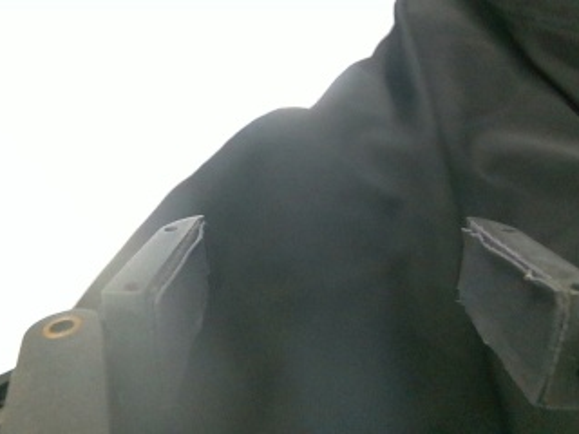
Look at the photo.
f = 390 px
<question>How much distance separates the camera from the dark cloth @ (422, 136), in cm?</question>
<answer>16.6</answer>
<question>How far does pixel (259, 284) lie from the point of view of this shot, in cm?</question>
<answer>14.2</answer>
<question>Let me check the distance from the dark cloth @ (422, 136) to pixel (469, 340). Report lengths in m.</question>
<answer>0.088</answer>
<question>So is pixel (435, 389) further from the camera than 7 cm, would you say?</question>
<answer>yep</answer>
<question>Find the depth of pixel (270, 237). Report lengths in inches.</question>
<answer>6.0</answer>
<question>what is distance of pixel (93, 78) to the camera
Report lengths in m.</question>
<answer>0.224</answer>
